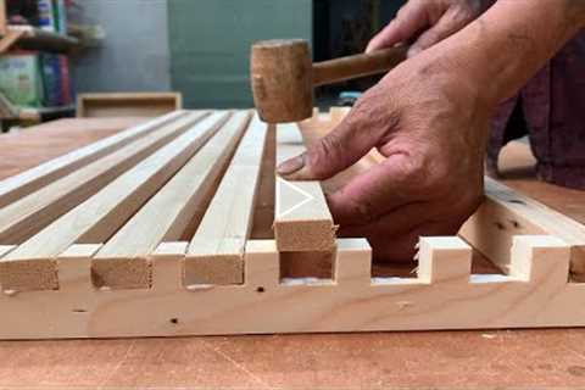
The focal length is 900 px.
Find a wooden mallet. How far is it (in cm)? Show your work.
Pixel: (301, 76)
Edges: (252, 87), (405, 54)
Apparent size = √((405 − 252)² + (87 − 54)²) = 157 px
Real size ≈ 16.9 cm
Depth = focal length × real size / apparent size = 900 × 16.9 / 157 = 96.9 cm
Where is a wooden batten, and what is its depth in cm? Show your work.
Pixel: (166, 212)
Edges: (104, 285), (249, 112)
Apparent size = √((249 − 104)² + (285 − 112)²) = 226 px
Real size ≈ 19.8 cm
Depth = focal length × real size / apparent size = 900 × 19.8 / 226 = 78.8 cm
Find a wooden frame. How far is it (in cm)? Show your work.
Pixel: (127, 104)
Edges: (77, 106), (182, 102)
Apparent size = √((182 − 77)² + (106 − 102)²) = 105 px
Real size ≈ 31.2 cm
Depth = focal length × real size / apparent size = 900 × 31.2 / 105 = 267.4 cm
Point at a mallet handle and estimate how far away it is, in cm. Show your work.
Pixel: (357, 66)
Edges: (313, 76), (405, 54)
Apparent size = √((405 − 313)² + (76 − 54)²) = 95 px
Real size ≈ 12.0 cm
Depth = focal length × real size / apparent size = 900 × 12.0 / 95 = 113.7 cm
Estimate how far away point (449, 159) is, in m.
0.789
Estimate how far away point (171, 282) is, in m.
0.694
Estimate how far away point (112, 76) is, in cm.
302.7
